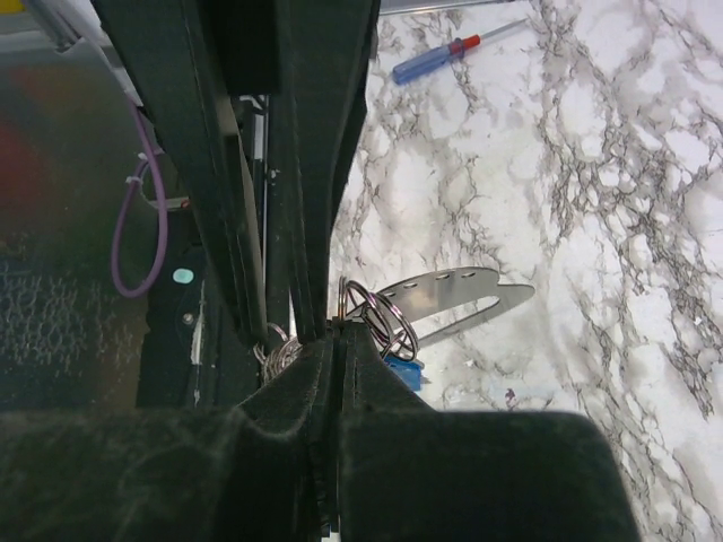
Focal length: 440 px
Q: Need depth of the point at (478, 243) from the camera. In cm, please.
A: Approximately 47.2 cm.
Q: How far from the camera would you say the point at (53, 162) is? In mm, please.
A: Approximately 562 mm.
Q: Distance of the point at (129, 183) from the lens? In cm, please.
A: Approximately 53.4 cm.
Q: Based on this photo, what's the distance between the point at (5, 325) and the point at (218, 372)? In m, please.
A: Approximately 0.256 m.
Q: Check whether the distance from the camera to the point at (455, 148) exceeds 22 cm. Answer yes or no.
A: Yes.
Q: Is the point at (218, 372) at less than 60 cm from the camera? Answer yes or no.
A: Yes.
